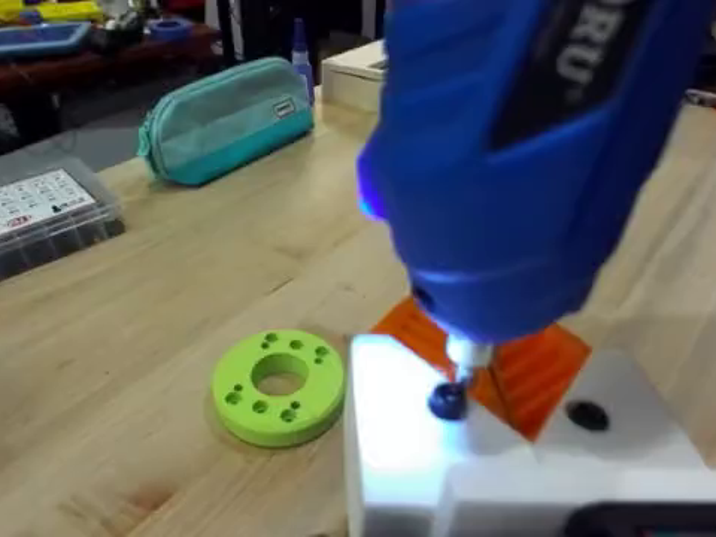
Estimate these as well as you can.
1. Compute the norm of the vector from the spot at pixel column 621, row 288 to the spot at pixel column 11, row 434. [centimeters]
47.5 cm
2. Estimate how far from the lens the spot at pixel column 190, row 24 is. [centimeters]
153.2 cm
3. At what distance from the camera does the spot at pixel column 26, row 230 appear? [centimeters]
46.9 cm
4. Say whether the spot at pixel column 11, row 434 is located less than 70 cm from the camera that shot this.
yes
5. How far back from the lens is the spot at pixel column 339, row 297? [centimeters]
45.5 cm
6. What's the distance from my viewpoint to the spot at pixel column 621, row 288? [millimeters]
473 mm
